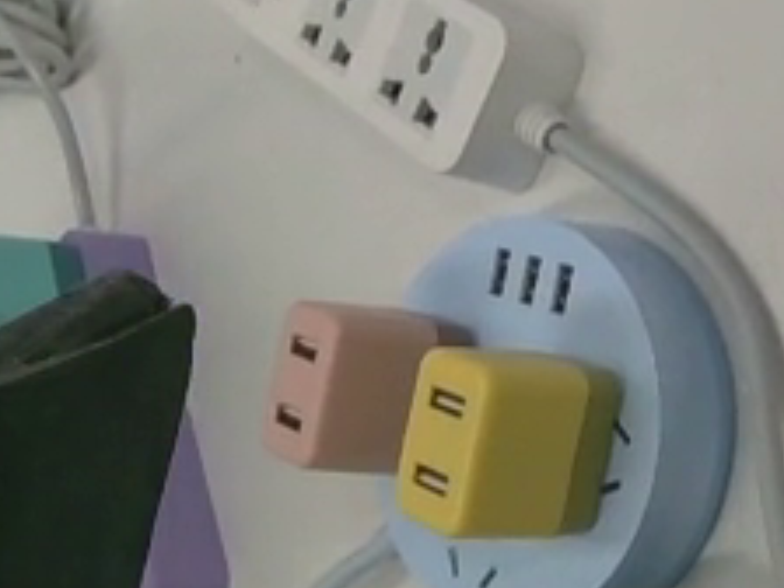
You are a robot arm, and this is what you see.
Which is horizontally closer to the right edge of the image, the yellow plug or the purple power strip? Format: JSON
Answer: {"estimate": "the yellow plug"}
Which side of the yellow plug, left or right in the image, would need padding to protect it from a sideways knock against the purple power strip? Format: JSON
Answer: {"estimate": "left"}
If they were matching objects, which would take up fewer pixels in this wrist-camera shot, the purple power strip or the yellow plug? Format: JSON
Answer: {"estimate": "the purple power strip"}
